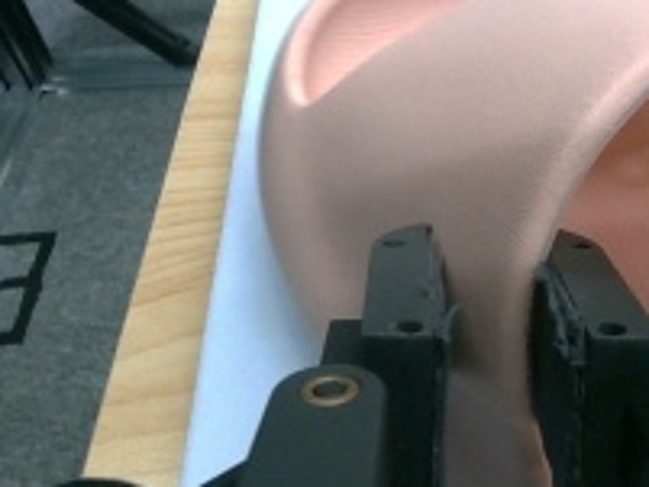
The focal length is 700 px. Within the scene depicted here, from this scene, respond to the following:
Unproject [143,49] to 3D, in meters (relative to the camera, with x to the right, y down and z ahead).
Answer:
(-0.338, -0.370, 1.454)

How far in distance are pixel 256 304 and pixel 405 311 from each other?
0.097m

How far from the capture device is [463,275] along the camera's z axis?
101 mm

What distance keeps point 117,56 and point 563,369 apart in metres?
1.478

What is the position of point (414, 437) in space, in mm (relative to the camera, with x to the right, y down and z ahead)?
(11, 23, 80)

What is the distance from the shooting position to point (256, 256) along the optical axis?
19.0 cm

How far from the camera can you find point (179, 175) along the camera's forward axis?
0.235m

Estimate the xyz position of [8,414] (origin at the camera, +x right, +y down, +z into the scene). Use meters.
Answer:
(-0.398, 0.221, 0.954)

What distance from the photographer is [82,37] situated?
1495 millimetres

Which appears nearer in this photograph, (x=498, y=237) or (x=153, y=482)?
(x=498, y=237)

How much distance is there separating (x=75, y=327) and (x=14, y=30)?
63.8 cm

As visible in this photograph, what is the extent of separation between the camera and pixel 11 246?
1.150 m

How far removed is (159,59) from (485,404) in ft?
4.681

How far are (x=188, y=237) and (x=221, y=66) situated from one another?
7.6cm

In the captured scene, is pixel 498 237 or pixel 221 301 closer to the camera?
pixel 498 237

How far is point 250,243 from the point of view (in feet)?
0.632

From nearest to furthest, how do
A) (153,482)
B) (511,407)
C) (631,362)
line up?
1. (631,362)
2. (511,407)
3. (153,482)

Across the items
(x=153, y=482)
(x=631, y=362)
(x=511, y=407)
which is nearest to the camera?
(x=631, y=362)

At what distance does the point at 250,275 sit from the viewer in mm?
185

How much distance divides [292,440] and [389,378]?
0.017m

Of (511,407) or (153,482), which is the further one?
(153,482)

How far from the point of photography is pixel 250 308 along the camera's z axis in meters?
0.178

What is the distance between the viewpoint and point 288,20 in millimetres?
256
